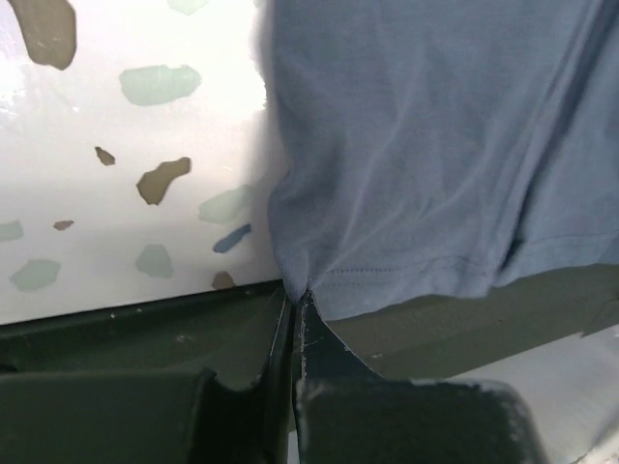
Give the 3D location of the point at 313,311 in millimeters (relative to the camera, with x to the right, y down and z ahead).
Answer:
(-1, 23, 116)

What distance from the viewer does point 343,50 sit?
119 mm

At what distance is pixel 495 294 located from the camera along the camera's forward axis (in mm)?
239

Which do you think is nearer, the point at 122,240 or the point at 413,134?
the point at 122,240

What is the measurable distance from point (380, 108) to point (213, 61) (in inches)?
2.33

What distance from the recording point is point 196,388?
3.4cm

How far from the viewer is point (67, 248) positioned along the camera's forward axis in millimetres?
117

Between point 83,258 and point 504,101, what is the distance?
6.67 inches

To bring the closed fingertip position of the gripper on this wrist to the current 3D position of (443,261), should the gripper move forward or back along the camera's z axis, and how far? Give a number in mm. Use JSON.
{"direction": "forward", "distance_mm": 42}

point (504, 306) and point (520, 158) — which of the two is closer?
point (520, 158)

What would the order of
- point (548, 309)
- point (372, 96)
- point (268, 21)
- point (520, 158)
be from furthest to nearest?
point (548, 309) > point (520, 158) > point (372, 96) > point (268, 21)

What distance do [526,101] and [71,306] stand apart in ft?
0.641

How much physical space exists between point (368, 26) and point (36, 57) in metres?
0.091

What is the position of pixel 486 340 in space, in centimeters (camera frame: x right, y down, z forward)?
(12.1, 7.5, 26.7)

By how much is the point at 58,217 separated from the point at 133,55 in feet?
0.172

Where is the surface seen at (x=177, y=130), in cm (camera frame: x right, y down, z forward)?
(-4.1, -3.1, 11.2)

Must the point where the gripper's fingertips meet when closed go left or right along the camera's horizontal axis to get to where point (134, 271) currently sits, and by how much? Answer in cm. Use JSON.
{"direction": "left", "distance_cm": 5.5}

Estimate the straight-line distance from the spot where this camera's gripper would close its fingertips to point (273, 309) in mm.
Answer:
31

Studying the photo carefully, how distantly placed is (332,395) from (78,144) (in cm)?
10.5

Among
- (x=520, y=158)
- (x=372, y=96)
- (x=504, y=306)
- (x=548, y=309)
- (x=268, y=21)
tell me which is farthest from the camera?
(x=548, y=309)

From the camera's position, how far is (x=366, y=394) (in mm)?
33

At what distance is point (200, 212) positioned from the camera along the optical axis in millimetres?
129

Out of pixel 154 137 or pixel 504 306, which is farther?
pixel 504 306

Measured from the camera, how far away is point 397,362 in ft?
0.761

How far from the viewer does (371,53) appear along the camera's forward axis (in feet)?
0.404

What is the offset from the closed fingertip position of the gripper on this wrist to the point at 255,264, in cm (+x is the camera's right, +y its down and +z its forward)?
(-1.6, -1.3, 0.3)

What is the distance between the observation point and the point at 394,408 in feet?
0.104
